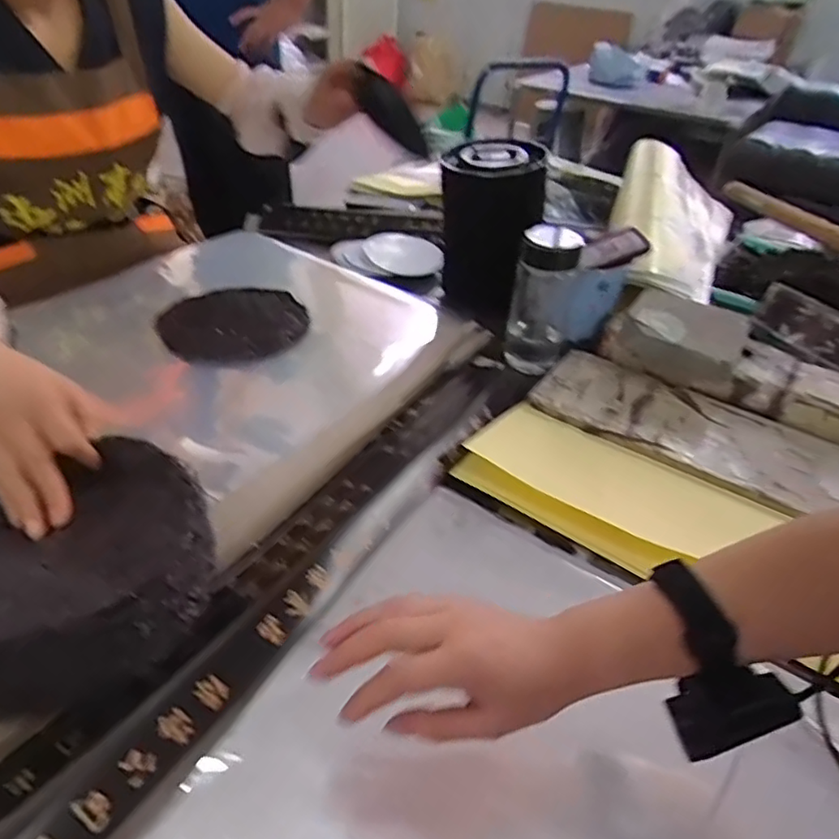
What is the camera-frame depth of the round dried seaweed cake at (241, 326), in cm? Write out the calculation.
Edges: (156, 331), (309, 319)
Real size across the line of sight ≈ 21.7 cm
Size in the image = √((309 − 156)² + (331 − 319)²) = 153 px
Focal length ≈ 610 px
Distance = focal length × real size ÷ size in the image = 610 × 21.7 ÷ 153 = 86.5 cm
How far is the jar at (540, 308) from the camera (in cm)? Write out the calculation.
Edges: (558, 225), (526, 375)
Real size across the line of sight ≈ 20.8 cm
Size in the image = √((558 − 526)² + (375 − 225)²) = 153 px
Distance = focal length × real size ÷ size in the image = 610 × 20.8 ÷ 153 = 82.9 cm
